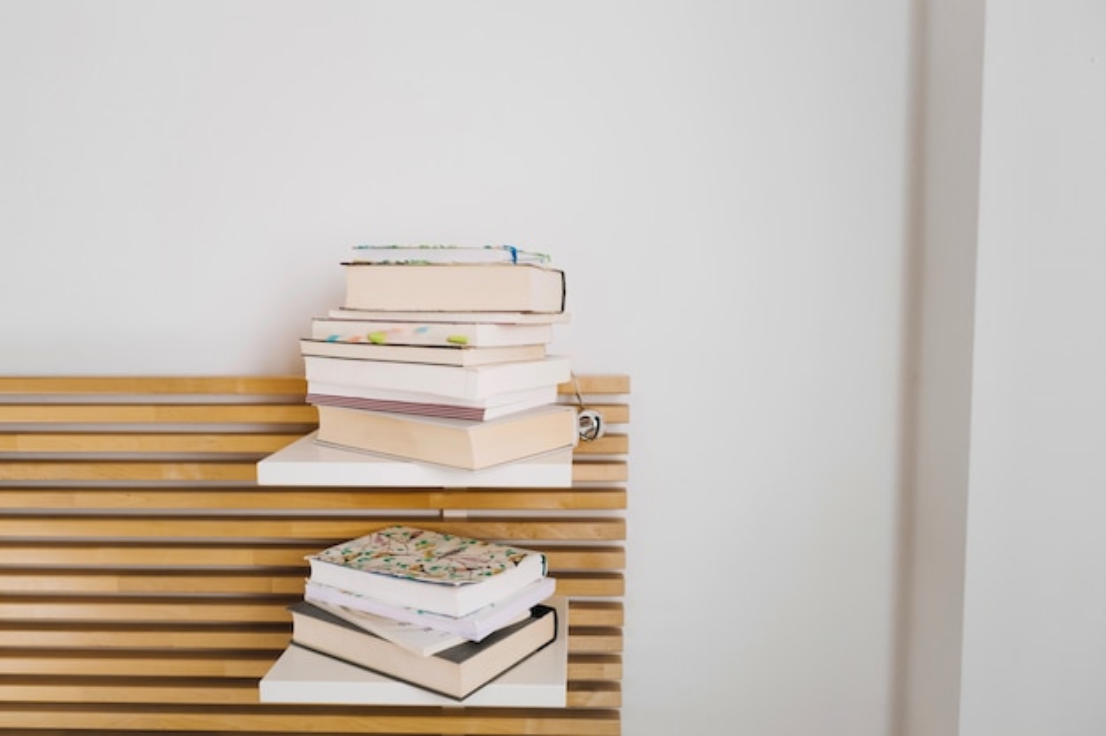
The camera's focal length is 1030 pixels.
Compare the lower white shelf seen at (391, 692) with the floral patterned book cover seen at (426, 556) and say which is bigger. lower white shelf
